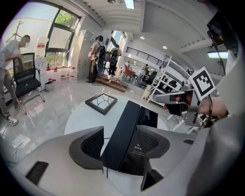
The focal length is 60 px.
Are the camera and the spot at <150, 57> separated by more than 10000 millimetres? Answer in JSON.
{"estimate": false}
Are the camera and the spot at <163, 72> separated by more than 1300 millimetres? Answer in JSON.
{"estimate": true}
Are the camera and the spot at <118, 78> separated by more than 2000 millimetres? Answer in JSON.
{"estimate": true}
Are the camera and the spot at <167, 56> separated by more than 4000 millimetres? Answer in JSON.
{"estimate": true}
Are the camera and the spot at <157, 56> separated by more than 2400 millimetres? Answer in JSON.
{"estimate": true}
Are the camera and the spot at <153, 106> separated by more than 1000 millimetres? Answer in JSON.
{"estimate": true}
